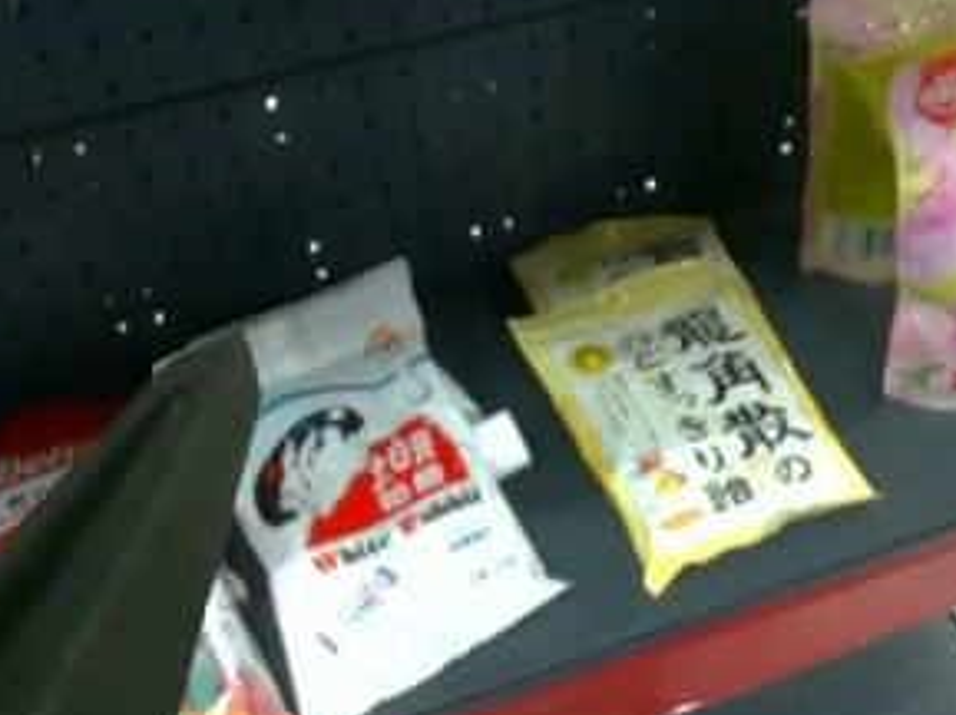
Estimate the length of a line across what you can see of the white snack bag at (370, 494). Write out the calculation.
Real size ≈ 12.6 cm
Endpoints: (252, 545), (489, 444)
Size in the image = √((489 − 252)² + (545 − 444)²) = 258 px
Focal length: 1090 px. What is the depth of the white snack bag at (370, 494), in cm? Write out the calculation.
Depth = focal length × real size ÷ size in the image = 1090 × 12.6 ÷ 258 = 53.2 cm
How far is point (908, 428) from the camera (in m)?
0.606
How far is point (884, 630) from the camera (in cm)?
57.6
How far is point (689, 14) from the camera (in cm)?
62.5
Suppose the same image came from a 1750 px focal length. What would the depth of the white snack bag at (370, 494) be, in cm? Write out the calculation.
Depth = focal length × real size ÷ size in the image = 1750 × 12.6 ÷ 258 = 85.5 cm
